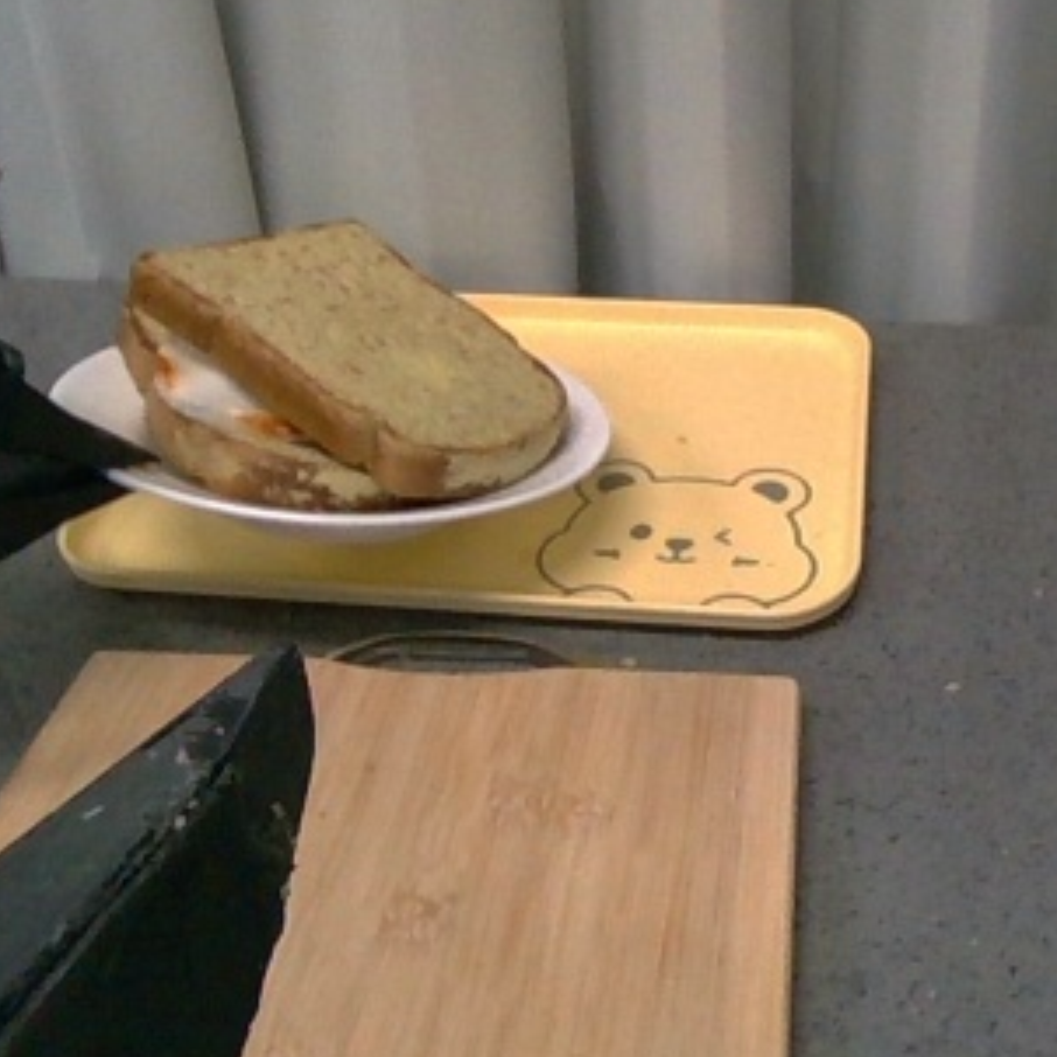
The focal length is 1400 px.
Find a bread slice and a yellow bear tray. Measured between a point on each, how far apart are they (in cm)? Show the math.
Bread slice: at (323, 323), depth ~ 49.0 cm
Yellow bear tray: at (733, 400), depth ~ 64.2 cm
Difference across the image ~ 14.6 cm
Depth difference = 64.2 - 49.0 = 15.2 cm
Total distance = sqrt(difference across the image**2 + depth difference**2) = sqrt(14.6**2 + 15.2**2) = 21.1 cm
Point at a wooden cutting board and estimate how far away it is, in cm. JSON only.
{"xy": [533, 964], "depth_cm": 36.7}
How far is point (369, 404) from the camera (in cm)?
46.1
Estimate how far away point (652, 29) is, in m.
0.647
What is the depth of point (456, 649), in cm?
49.7
